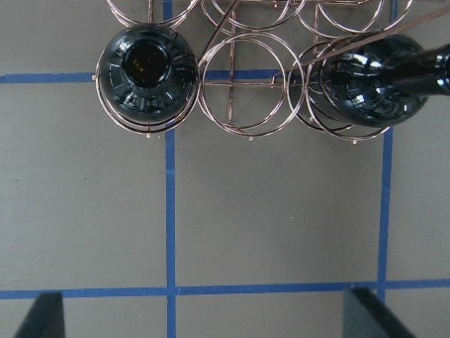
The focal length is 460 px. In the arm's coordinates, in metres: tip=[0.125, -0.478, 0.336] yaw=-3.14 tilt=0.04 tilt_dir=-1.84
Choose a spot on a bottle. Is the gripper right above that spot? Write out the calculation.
Bottle: at (147, 77)
Where the gripper would land: (175, 166)
Offset right in the picture ≈ -0.020 m
Offset up in the picture ≈ 0.082 m
Picture right, in the arm's axes = (cos(yaw), sin(yaw)) = (cos(-3.14), sin(-3.14)) = (-1.000, -0.002)
Picture up, in the arm's axes = (-sin(yaw), cos(yaw)) = (0.002, -1.000)
Move = offset right * picture right + offset up * picture up = -0.020 * (-1.000, -0.002) + 0.082 * (0.002, -1.000) = (0.020, -0.082) m
New position = tip + move = (0.125, -0.478) + (0.020, -0.082) = (0.145, -0.560) m
Length of the move = sqrt(0.020^2 + (-0.082)^2) = 0.084 m
Lined up (within 0.02 m)? 0.084 >= 0.02, so no
